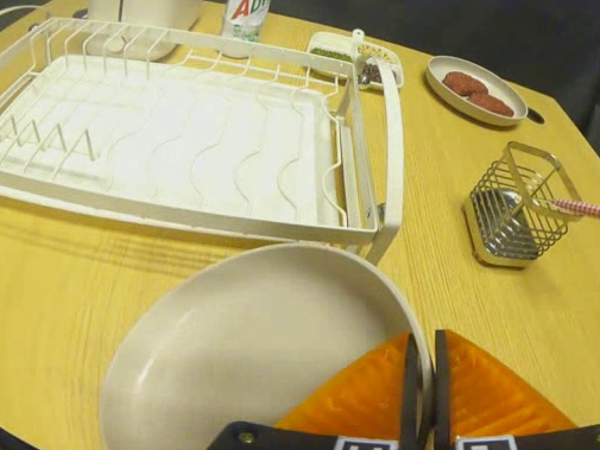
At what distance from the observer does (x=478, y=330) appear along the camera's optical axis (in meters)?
0.286

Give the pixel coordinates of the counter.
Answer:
(18,299)

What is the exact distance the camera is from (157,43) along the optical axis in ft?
1.237

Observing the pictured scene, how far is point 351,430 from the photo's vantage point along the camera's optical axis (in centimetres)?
8.7

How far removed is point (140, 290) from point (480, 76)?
0.673 meters

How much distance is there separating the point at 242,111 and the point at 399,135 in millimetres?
210

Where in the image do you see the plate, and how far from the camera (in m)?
[233,359], 0.189 m

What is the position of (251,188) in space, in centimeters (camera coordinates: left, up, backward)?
(4.3, 3.5, -33.5)

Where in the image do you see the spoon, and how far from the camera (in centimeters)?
[595,213], 24.4 centimeters

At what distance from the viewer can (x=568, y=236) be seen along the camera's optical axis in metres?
0.390

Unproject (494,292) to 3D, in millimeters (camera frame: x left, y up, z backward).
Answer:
(-172, -75, -318)

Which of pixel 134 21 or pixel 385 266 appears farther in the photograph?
pixel 134 21

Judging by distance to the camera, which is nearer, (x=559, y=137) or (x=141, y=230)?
(x=141, y=230)

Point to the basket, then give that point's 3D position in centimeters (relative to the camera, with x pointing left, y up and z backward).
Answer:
[513,210], at (-17.5, 1.1, -28.7)

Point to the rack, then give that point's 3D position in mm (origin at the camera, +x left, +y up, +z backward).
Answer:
(163,132), at (138, 94, -353)

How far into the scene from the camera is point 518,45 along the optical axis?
791 millimetres

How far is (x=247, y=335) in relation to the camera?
19.6 centimetres

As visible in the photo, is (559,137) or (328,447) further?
(559,137)

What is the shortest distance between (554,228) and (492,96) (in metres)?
0.353

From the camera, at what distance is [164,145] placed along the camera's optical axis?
0.344 meters

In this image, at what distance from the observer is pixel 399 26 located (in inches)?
30.55

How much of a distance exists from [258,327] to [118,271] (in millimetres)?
137
